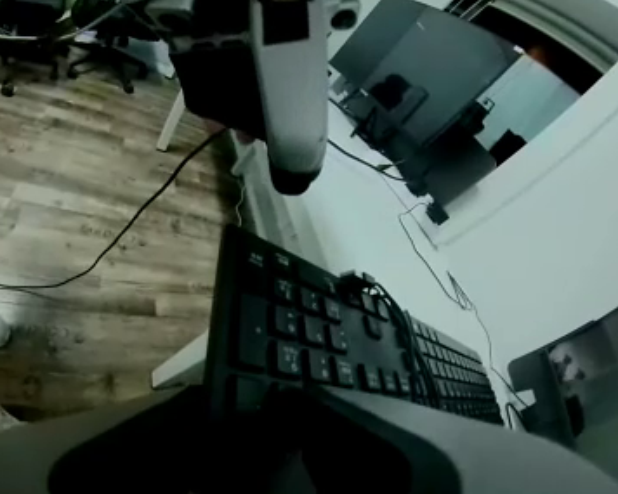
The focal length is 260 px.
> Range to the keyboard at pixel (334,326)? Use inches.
5.3 inches
